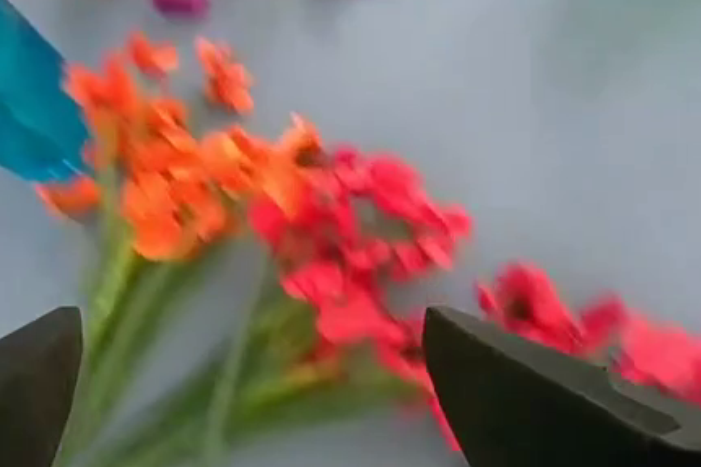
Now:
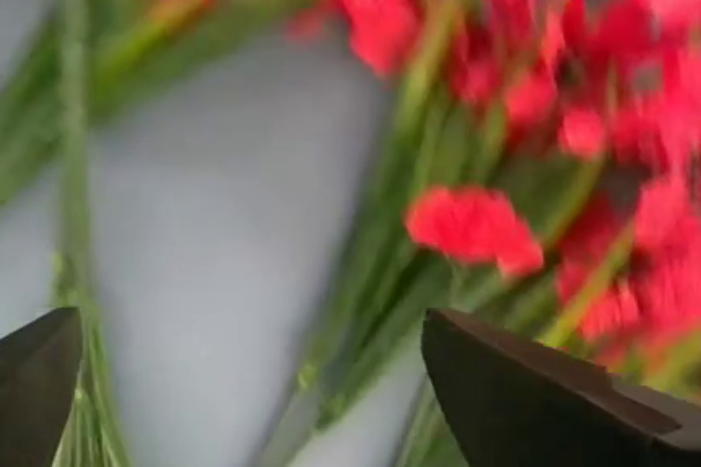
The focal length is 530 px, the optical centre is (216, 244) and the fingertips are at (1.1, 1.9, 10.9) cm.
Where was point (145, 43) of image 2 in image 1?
[279, 394]
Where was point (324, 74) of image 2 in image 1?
[421, 455]
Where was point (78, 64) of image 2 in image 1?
[227, 399]
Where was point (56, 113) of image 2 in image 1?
[201, 429]
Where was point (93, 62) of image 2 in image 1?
[237, 399]
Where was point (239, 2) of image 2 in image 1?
[356, 382]
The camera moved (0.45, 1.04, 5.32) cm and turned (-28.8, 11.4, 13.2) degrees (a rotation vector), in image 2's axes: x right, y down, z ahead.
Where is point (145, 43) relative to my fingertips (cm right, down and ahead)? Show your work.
Same point in image 1: (279, 394)
Lens distortion: small
With the camera's turn undone = (279, 394) rotated by (28.8, -11.4, -13.2) degrees = (173, 117)
Shift in y = 117 − 43 = 74 px
Pixels from centre = 117 − 244 = -127 px
Depth = (focal length × move down − pixels from centre × move ahead) ÷ shift = (530 × 1.04 − (-127) × 5.32) ÷ 74 = (551.2 − (-675.64)) ÷ 74 = 1226.84 ÷ 74 = 16.6 cm
Right of the camera = (x − centre x) × depth ÷ focal length = (145 − 216) × 16.6 ÷ 530 = -2.2 cm
Down from the camera = (y − centre y) × depth ÷ focal length = (43 − 244) × 16.6 ÷ 530 = -6.3 cm
Offset = (right, down, depth) − fingertips = (-2.2, -6.3, 16.6) − (1.1, 1.9, 10.9) = (-3.3, -8.2, 5.7) cm
Between the fingers? no
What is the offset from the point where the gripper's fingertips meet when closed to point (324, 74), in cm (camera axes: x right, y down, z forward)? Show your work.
Same point in image 1: (421, 455)
Lens distortion: small
With the camera's turn undone = (421, 455) rotated by (28.8, -11.4, -13.2) degrees = (308, 141)
Shift in y = 141 − 74 = 67 px
Pixels from centre = 141 − 244 = -103 px
Depth = (focal length × move down − pixels from centre × move ahead) ÷ shift = (530 × 1.04 − (-103) × 5.32) ÷ 67 = (551.2 − (-547.96)) ÷ 67 = 1099.16 ÷ 67 = 16.4 cm
Right of the camera = (x − centre x) × depth ÷ focal length = (324 − 216) × 16.4 ÷ 530 = 3.3 cm
Down from the camera = (y − centre y) × depth ÷ focal length = (74 − 244) × 16.4 ÷ 530 = -5.3 cm
Offset = (right, down, depth) − fingertips = (3.3, -5.3, 16.4) − (1.1, 1.9, 10.9) = (2.2, -7.2, 5.5) cm
Between the fingers? no
